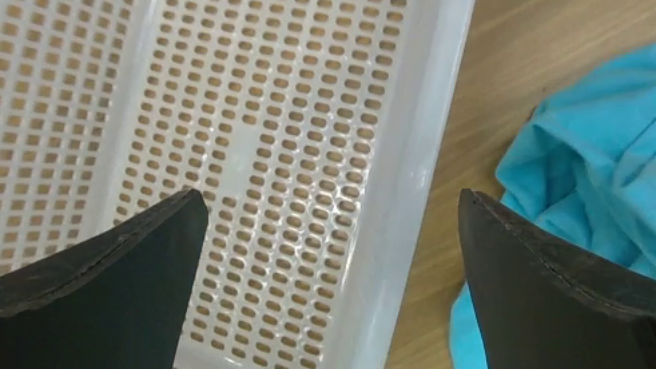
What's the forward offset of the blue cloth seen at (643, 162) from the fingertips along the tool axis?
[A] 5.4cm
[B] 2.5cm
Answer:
[A] 5.4cm
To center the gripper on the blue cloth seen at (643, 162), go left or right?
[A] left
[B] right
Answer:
[B] right
